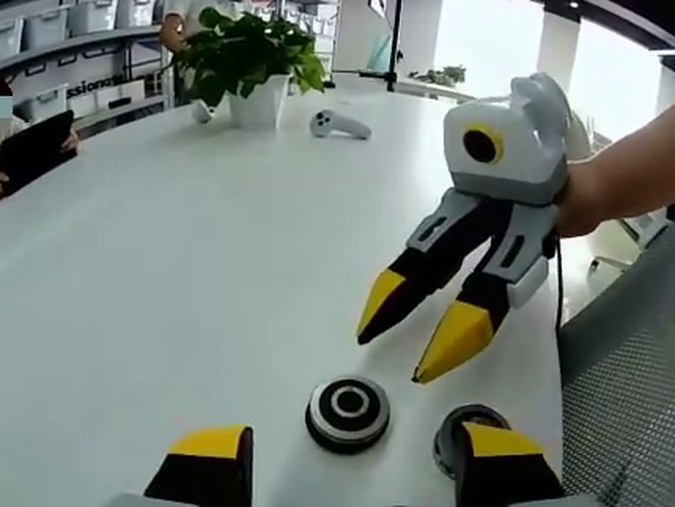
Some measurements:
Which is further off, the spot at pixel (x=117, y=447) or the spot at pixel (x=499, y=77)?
The spot at pixel (x=499, y=77).

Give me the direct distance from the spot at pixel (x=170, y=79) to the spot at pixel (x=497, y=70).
429.2 cm.

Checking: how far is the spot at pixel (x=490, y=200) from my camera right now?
20.8 cm.

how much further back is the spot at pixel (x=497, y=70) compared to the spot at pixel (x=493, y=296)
379.8 cm.

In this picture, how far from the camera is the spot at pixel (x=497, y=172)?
18.4 cm.

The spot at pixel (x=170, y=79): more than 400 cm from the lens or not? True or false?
False.

